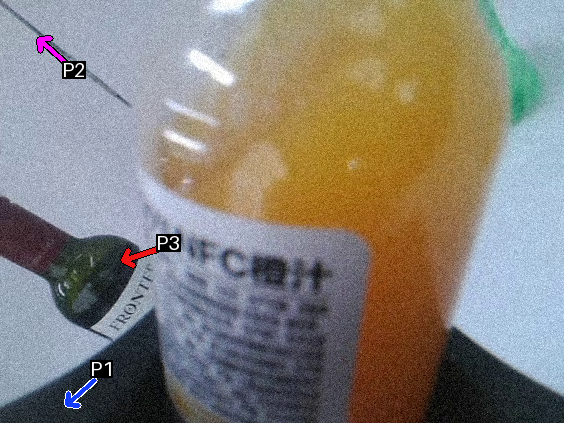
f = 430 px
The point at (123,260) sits 27.6cm from the camera.
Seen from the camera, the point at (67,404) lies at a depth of 6.5cm.
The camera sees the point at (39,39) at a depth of 34.7cm.
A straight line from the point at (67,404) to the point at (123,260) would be 22.2cm long.
